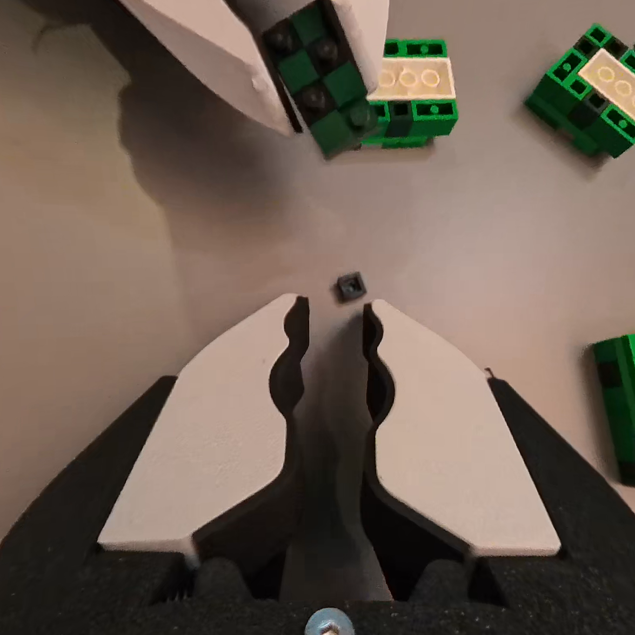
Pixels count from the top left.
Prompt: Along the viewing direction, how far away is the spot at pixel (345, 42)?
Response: 4.2in

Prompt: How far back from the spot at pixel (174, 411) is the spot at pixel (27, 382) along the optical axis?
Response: 2.1in

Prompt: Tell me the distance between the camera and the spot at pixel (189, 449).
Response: 3.0in

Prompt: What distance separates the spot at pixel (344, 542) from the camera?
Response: 5.2in

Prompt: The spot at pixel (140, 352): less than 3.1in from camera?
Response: no

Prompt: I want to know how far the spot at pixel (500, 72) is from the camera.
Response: 7.0in

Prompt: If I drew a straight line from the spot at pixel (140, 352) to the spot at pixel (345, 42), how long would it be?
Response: 4.2in

